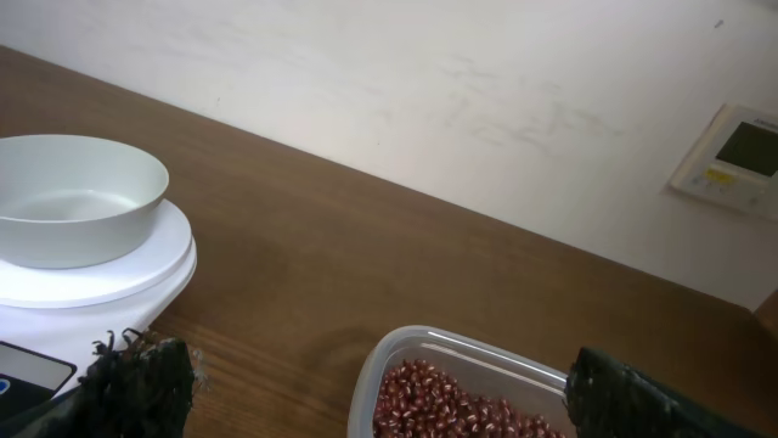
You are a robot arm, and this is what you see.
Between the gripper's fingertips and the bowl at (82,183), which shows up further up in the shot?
the bowl at (82,183)

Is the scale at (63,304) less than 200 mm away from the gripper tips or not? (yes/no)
no

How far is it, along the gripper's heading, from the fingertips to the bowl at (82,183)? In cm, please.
22.3 cm

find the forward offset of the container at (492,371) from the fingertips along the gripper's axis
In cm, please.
12.1 cm

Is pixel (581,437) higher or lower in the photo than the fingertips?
lower

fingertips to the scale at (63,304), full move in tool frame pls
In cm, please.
19.8 cm left / 7.6 cm down / 12.2 cm forward

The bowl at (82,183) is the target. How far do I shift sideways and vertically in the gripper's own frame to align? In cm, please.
24.5 cm left / 3.3 cm down

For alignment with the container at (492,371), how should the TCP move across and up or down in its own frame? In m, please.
0.069 m right / 0.127 m down

